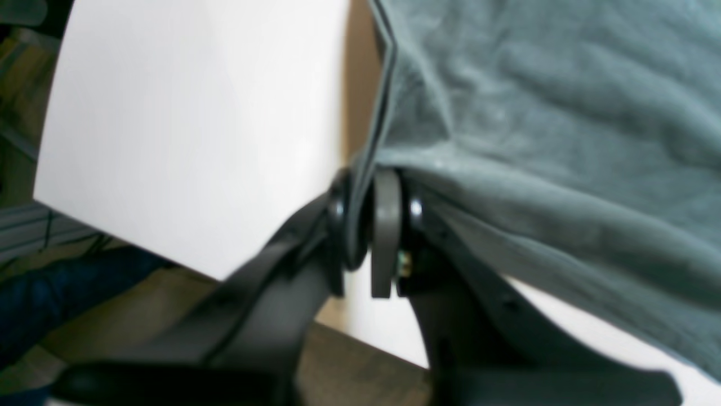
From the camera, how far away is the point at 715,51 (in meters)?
0.124

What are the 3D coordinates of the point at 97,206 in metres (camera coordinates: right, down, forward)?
(-0.167, 0.000, 0.188)

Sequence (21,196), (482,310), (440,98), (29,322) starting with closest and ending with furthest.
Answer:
1. (482,310)
2. (440,98)
3. (29,322)
4. (21,196)

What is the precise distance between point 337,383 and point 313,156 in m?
1.069

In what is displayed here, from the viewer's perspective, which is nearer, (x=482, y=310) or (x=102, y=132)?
(x=482, y=310)

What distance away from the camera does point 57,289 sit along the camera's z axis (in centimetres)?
70.8

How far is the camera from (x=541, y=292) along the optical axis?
149 mm

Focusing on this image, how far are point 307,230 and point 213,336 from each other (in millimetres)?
38

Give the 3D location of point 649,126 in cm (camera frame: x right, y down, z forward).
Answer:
(12.1, -3.4, 13.0)

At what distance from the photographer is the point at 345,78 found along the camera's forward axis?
15.8cm

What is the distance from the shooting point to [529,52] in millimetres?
135

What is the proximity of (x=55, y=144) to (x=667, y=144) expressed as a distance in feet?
1.084

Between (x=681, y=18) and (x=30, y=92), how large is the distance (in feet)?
5.533

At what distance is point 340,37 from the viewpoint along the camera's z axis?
15.6cm

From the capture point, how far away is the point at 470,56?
0.139m

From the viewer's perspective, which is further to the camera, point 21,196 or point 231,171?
point 21,196

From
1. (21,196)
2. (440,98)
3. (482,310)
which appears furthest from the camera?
(21,196)

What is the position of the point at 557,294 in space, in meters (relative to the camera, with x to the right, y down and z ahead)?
(0.092, 0.043, 0.148)

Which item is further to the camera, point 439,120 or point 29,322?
point 29,322

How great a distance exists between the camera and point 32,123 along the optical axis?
108.6 centimetres

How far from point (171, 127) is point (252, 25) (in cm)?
7.4

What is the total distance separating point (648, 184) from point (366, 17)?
152 mm

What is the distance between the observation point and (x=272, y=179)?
17.0 cm
